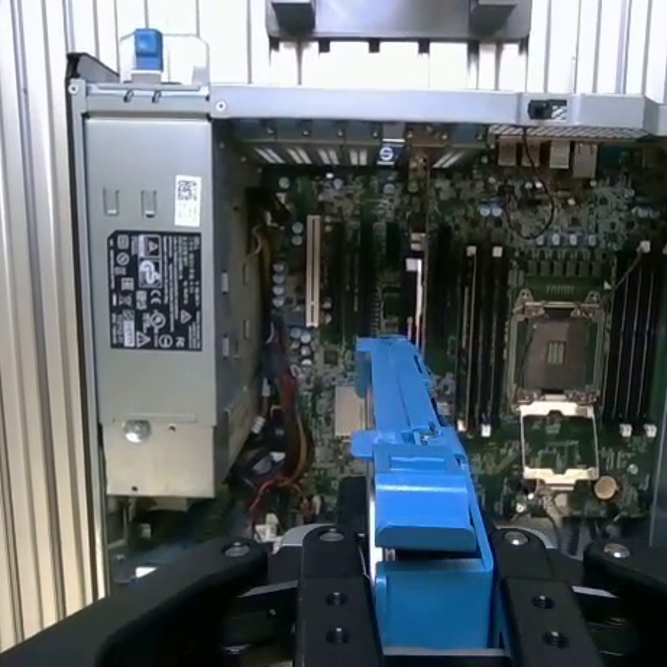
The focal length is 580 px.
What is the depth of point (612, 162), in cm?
44.7
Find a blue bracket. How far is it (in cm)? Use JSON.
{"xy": [433, 588], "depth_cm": 10.9}
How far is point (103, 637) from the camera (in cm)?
8.6
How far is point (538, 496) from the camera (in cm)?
49.3
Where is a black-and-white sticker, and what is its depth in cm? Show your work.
Position in the image: (155, 277)
Edge pixels: (154, 232), (154, 349)
Size in pixels = 349 - 232 = 117 px
Physical size ≈ 6.4 cm
Distance from the camera = focal length * physical size / size in pixels = 580 * 6.4 / 117 = 31.7 cm
